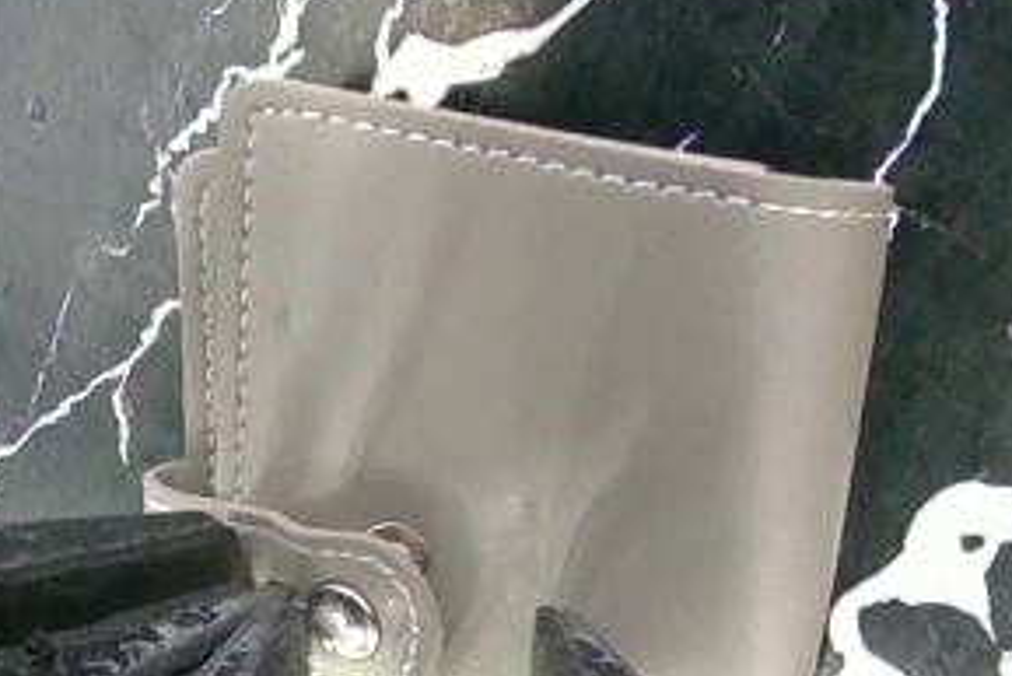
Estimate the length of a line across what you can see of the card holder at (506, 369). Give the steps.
True size ≈ 8.5 cm
Edges: (150, 502), (822, 621)
Apparent size = √((822 − 150)² + (621 − 502)²) = 682 px
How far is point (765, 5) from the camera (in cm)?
14.2
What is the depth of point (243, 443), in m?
0.164
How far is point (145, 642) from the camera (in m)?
0.135
